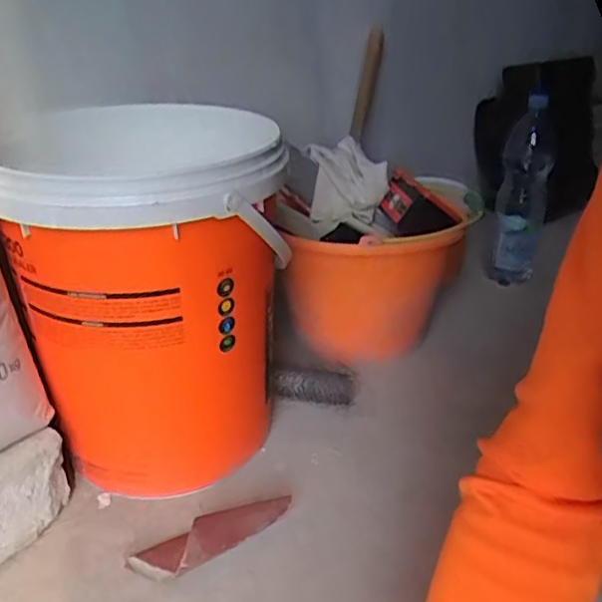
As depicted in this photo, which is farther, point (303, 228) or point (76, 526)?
point (303, 228)

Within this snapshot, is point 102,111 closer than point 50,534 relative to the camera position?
No

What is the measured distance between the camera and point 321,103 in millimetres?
1074

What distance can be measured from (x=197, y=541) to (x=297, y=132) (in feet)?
2.19

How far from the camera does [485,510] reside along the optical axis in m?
0.39

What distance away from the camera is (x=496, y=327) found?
3.913 feet

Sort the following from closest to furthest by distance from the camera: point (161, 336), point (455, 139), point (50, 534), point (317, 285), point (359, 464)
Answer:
point (161, 336) < point (50, 534) < point (359, 464) < point (317, 285) < point (455, 139)

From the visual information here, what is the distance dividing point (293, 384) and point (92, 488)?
27.9 centimetres

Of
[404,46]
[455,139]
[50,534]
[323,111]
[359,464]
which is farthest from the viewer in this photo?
[455,139]

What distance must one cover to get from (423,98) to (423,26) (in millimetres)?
135

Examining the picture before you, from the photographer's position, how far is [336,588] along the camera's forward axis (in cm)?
61.6

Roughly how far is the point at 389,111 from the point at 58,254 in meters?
0.82

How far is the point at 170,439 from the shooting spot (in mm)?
683

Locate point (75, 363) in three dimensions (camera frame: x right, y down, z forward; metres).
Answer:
(-0.222, 0.061, 0.624)

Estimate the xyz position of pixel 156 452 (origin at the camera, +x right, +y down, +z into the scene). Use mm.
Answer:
(-157, 165, 691)

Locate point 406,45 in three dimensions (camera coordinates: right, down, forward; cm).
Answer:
(19.9, -48.5, 120.3)

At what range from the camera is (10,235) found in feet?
1.90

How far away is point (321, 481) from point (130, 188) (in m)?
0.39

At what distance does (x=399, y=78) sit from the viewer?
1.21 metres

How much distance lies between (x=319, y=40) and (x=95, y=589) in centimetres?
86.1

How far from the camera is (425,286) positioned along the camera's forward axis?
2.943 ft

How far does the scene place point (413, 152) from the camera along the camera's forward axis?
1.32 metres
